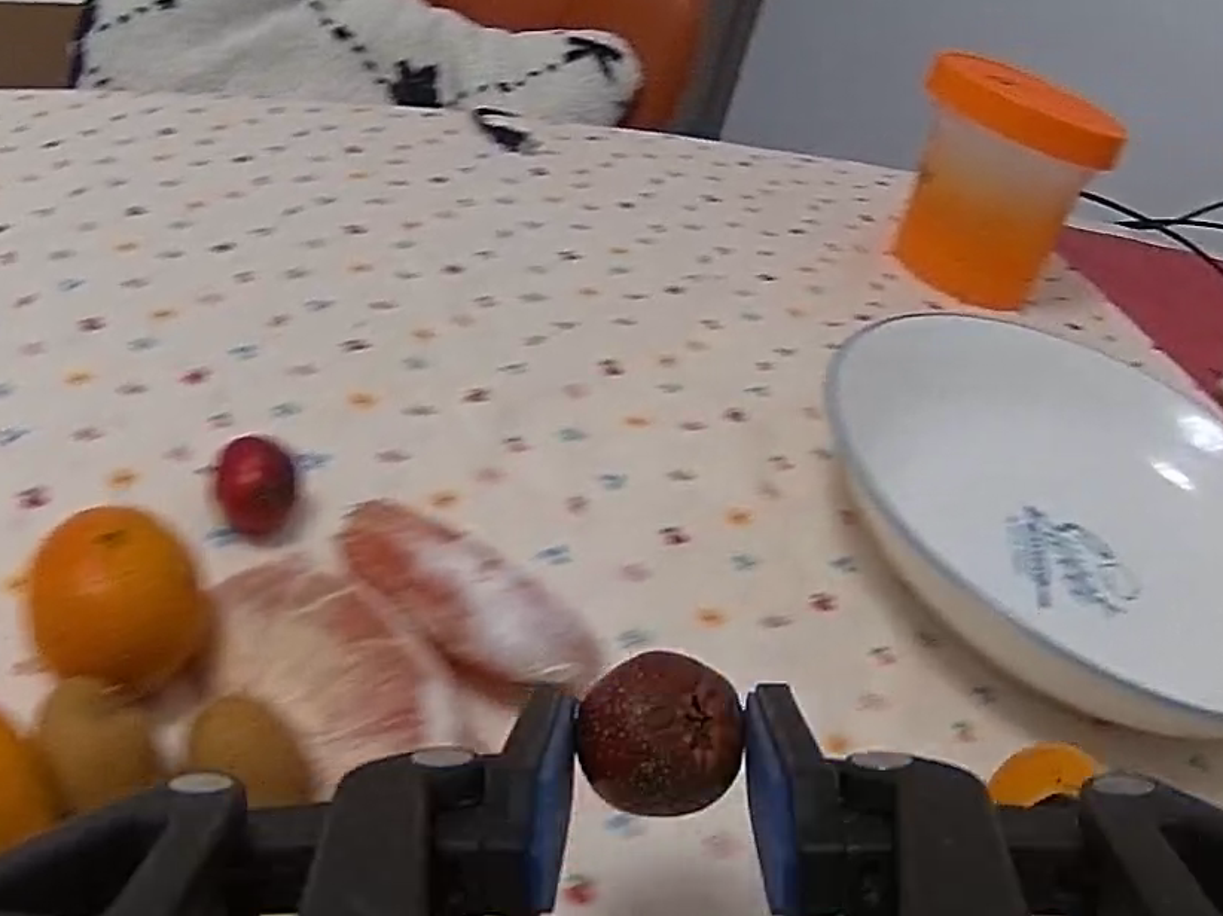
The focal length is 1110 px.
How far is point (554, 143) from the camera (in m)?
0.548
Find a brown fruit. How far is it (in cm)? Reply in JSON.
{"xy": [234, 741], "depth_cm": 19.3}
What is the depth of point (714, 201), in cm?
54.2
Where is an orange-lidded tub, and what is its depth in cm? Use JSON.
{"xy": [1012, 156], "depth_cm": 48.5}
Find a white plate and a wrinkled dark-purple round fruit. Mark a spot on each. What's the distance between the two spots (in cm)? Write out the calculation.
White plate: at (1103, 533), depth ≈ 37.0 cm
Wrinkled dark-purple round fruit: at (656, 720), depth ≈ 14.4 cm
Gap across the image ≈ 15.4 cm
Depth gap = 37.0 − 14.4 = 22.6 cm
Straight-line distance = √(gap across the image² + depth gap²) = √(15.4² + 22.6²) = 27.3 cm
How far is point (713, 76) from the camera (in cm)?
190.5
